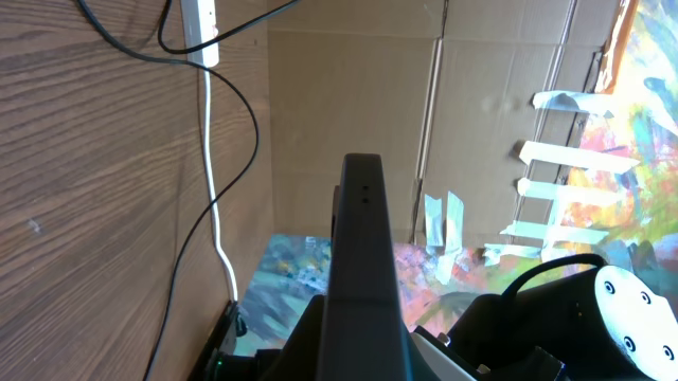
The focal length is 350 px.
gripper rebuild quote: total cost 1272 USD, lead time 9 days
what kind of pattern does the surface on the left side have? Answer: It has a brown wood grain pattern with dark streaks.
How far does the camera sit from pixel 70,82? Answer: 11.1 inches
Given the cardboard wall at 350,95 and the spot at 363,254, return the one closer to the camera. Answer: the spot at 363,254
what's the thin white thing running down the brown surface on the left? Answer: a white cable
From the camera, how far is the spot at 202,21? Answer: 18.3 inches
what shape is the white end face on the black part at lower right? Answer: round
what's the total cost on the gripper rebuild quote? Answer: The total cost is 1272 USD.
